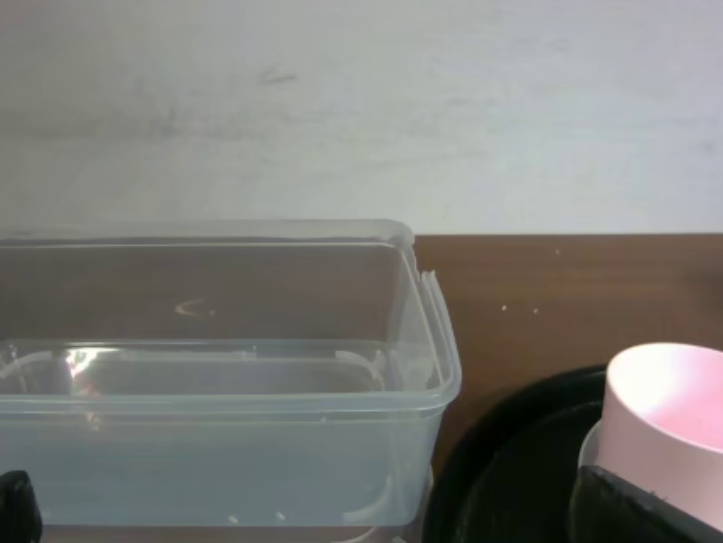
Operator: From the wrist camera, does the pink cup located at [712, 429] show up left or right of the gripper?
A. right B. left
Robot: A.
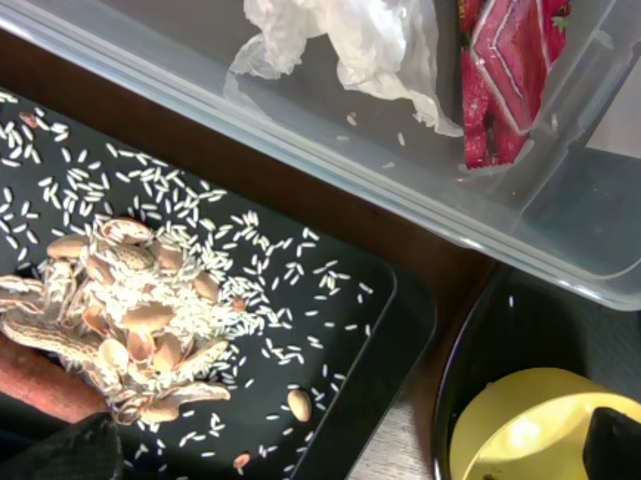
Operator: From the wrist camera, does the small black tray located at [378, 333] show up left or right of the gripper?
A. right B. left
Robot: A.
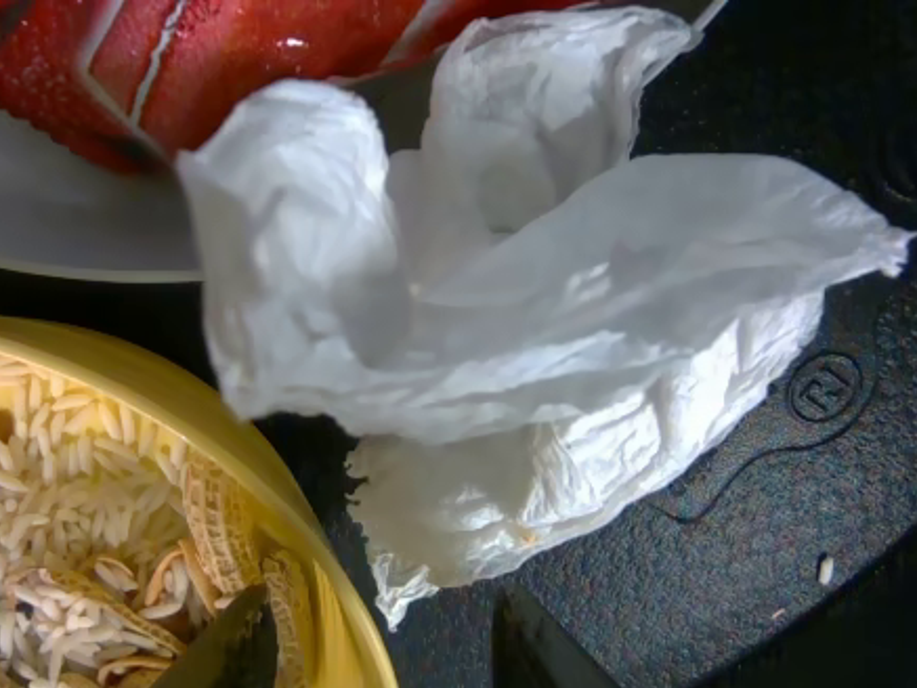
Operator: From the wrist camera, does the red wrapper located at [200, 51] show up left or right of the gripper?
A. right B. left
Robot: B.
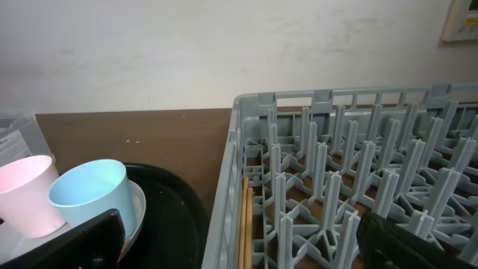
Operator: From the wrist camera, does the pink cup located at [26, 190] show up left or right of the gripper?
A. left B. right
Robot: A.
